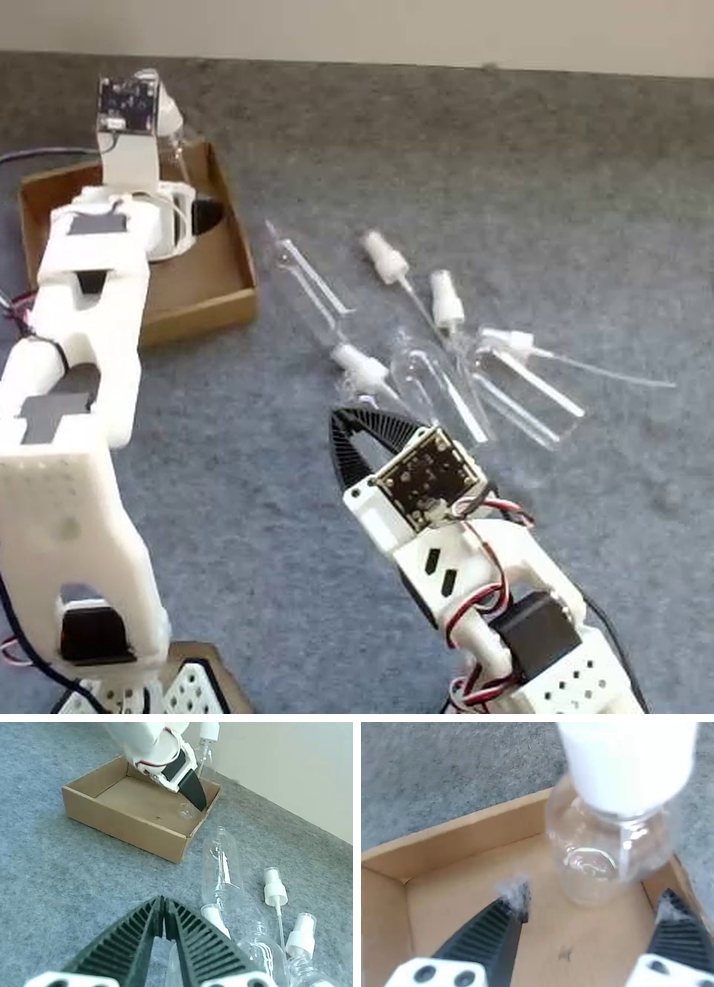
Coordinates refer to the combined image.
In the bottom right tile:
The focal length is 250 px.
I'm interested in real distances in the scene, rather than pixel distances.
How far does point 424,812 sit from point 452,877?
0.06m

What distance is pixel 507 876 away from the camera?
16.0 cm

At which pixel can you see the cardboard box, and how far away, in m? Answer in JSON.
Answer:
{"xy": [455, 835], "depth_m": 0.136}

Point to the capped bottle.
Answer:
(604, 860)

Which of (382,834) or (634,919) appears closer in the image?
(634,919)

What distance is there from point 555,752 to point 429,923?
145 millimetres

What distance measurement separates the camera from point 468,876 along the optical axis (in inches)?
6.42

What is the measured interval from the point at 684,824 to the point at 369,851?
18.2 cm

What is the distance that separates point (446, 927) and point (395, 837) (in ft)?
0.26

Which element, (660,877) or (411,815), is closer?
(660,877)

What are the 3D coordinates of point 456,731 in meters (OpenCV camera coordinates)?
(-0.065, -0.098, 0.200)

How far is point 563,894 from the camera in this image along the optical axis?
0.15m

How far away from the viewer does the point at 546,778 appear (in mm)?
176

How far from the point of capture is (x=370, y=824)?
0.19m

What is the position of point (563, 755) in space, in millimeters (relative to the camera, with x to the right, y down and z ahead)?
(19, -71, 179)

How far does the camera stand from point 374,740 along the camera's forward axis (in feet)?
0.69

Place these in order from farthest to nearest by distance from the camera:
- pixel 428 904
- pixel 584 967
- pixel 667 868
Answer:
pixel 428 904, pixel 584 967, pixel 667 868

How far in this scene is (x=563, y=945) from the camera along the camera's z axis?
14.5 cm

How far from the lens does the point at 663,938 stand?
8.5 cm
